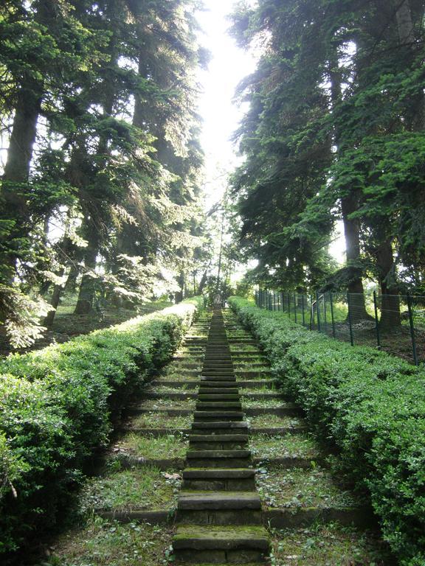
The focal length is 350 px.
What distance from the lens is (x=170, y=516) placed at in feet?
12.2

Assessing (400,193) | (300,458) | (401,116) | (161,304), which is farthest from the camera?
(161,304)

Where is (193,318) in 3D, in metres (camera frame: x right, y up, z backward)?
(-1.04, -1.98, -19.28)

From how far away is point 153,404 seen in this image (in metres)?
6.85

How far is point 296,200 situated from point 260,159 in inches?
81.5

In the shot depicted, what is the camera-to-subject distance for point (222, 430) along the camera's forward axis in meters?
5.61

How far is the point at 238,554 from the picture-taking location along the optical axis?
3.16 metres

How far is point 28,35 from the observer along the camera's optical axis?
6.66 metres

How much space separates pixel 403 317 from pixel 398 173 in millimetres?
3789

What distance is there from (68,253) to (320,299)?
777cm

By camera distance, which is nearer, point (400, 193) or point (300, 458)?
point (300, 458)

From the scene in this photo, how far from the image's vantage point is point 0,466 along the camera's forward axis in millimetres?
2432

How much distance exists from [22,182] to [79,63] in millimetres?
2863

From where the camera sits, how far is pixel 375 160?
7.14 metres

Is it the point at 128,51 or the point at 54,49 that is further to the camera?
the point at 128,51

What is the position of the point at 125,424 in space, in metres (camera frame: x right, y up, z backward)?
(-1.50, -2.43, -6.00)

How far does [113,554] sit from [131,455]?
68.6 inches

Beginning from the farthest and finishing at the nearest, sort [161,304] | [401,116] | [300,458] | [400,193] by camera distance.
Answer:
[161,304] → [401,116] → [400,193] → [300,458]

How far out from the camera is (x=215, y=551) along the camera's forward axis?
3189mm

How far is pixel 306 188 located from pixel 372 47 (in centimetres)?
487

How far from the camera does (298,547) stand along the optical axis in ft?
10.8

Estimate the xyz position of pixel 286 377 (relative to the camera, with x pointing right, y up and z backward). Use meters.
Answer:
(1.50, -1.91, -7.04)

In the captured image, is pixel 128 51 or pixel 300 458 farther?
pixel 128 51
